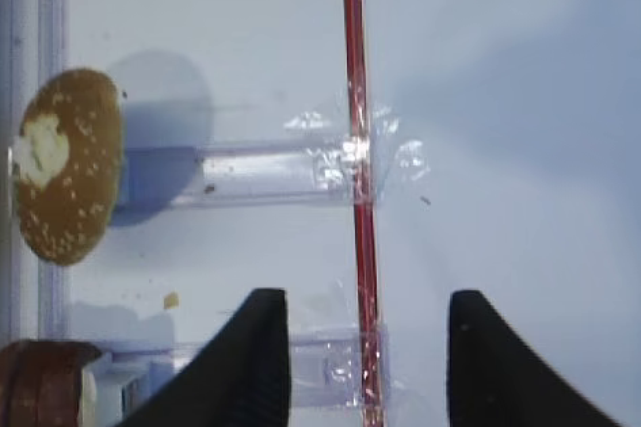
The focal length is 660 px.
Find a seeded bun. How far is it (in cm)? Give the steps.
Location: (69, 144)
Edge pixels: (68, 71), (68, 265)
Apparent size = 265 − 71 = 194 px
True size ≈ 8.6 cm
Distance from the camera = focal length × true size / apparent size = 660 × 8.6 / 194 = 29.3 cm
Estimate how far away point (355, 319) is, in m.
0.352
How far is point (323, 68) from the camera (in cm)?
36.6
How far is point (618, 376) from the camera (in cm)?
35.0
